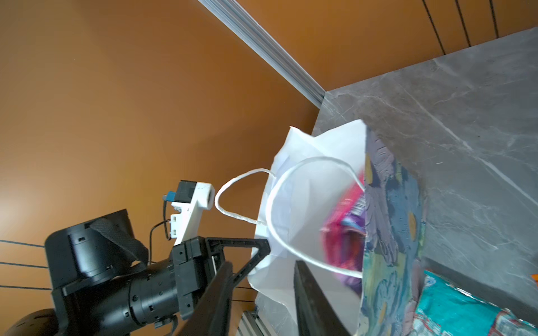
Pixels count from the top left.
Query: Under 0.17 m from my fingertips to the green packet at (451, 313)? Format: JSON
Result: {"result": false}
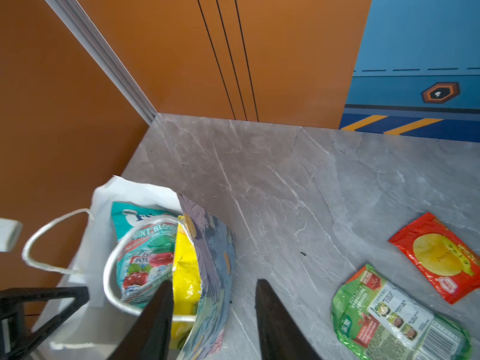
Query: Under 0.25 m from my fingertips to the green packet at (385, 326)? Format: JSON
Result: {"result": false}
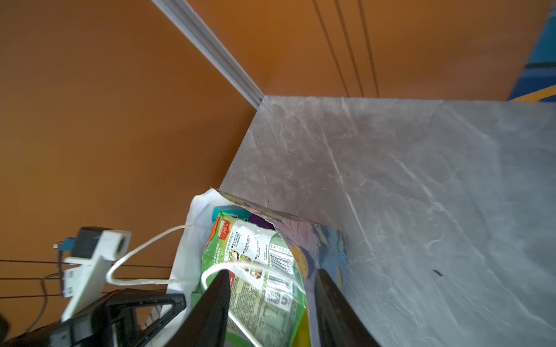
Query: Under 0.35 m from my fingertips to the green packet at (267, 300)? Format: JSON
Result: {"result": true}
